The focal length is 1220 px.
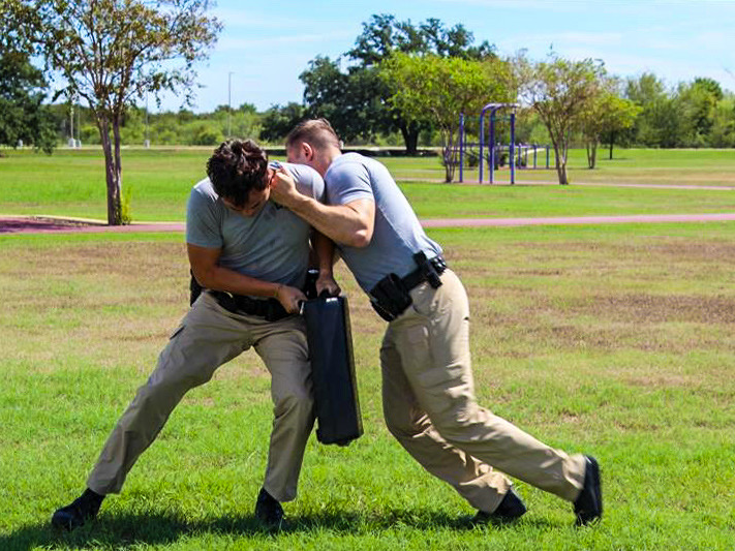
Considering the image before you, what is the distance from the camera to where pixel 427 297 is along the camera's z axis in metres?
5.06

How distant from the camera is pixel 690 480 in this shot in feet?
19.8

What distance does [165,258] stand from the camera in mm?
17973

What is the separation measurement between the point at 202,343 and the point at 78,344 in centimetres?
517

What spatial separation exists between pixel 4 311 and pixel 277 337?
25.1 ft

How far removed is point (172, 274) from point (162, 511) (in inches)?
414

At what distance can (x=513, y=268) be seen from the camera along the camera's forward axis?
54.5ft

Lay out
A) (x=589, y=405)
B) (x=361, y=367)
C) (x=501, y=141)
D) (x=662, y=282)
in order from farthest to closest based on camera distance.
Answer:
(x=501, y=141) > (x=662, y=282) > (x=361, y=367) > (x=589, y=405)

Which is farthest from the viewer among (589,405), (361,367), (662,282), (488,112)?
(488,112)

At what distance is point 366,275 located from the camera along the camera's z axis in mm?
5141

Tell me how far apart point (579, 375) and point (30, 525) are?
4709mm

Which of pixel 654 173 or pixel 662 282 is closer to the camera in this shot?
pixel 662 282

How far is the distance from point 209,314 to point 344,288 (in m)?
9.34

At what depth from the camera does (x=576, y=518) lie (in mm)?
5296

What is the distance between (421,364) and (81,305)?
838 cm

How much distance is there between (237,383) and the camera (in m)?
8.68

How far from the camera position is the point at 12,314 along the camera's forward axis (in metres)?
12.0

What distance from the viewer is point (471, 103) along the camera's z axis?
182ft

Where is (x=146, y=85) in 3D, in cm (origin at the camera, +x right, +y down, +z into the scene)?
(-480, -413, 2647)

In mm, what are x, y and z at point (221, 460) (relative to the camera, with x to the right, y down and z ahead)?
(-771, 979, 6446)

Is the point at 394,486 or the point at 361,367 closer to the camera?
the point at 394,486

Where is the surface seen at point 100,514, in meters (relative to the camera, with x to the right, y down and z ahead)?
(-1.18, 1.06, 5.41)

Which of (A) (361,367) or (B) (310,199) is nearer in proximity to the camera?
(B) (310,199)
